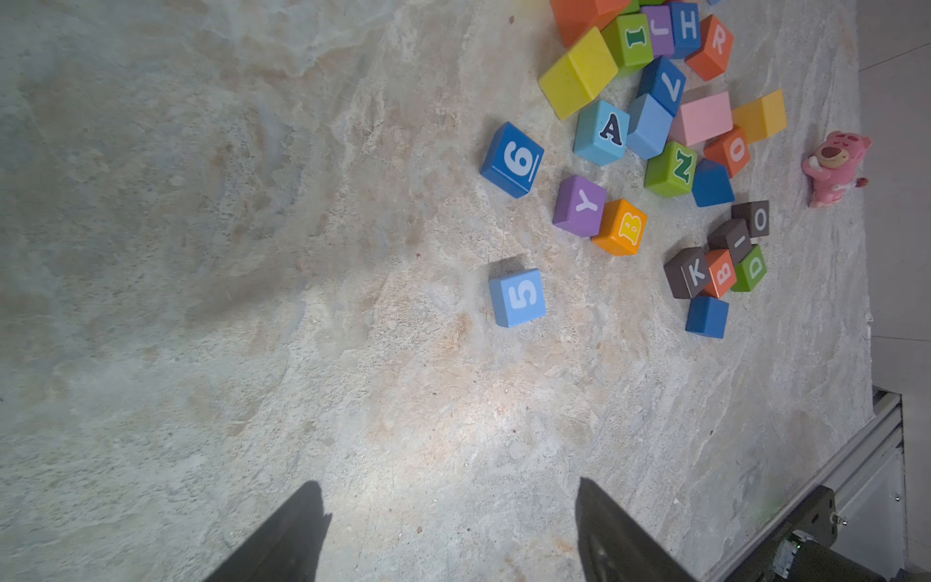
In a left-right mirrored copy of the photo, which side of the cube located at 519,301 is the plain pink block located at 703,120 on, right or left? left
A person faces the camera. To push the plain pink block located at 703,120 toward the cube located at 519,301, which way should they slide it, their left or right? right
